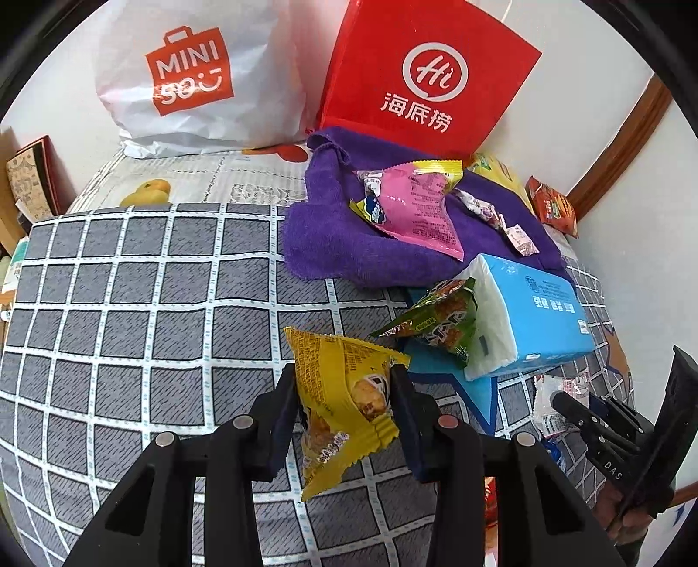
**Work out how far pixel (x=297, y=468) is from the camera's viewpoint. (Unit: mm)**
125 mm, roughly.

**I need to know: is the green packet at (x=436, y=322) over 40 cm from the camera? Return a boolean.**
False

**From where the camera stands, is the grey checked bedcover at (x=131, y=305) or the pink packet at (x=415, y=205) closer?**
The closer one is the grey checked bedcover.

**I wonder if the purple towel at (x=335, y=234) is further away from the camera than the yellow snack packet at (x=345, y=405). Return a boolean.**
True

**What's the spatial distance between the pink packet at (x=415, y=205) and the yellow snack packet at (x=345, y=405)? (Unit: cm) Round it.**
Somewhere around 16 cm.

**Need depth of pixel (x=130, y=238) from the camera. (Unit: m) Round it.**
It's about 0.16 m away.

